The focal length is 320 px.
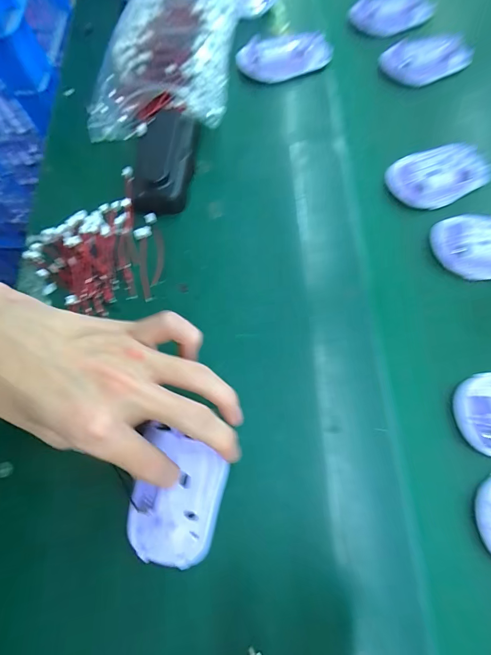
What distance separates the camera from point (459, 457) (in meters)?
0.249

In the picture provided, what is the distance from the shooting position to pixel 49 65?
38.3cm

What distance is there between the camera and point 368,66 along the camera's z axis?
35.2cm

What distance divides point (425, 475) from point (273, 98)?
0.384 metres

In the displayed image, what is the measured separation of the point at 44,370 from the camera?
0.537ft

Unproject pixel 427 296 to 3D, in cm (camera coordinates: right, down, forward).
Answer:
(16.4, -2.8, 29.0)

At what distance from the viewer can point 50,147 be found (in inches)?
15.07

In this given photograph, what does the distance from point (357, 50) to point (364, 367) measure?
35.0cm

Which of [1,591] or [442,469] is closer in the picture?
[1,591]

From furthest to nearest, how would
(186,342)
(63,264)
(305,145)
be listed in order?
(305,145) > (63,264) > (186,342)

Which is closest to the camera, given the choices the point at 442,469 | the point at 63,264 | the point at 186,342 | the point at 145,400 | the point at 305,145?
the point at 145,400

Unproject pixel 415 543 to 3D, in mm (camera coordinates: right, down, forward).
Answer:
(130, 166, 247)

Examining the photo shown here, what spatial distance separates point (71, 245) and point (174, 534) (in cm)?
24.1

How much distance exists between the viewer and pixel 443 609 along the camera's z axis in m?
0.219

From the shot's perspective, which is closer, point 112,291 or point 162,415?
point 162,415

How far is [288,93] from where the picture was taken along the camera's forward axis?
0.341 meters

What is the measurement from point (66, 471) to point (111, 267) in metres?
0.165

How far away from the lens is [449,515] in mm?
242

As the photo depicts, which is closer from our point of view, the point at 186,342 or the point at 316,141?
the point at 186,342

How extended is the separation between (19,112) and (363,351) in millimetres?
498

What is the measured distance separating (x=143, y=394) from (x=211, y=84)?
30.7 cm

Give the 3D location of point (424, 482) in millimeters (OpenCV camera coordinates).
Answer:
(144, 125, 259)

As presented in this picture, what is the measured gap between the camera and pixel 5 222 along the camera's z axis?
60.0 cm
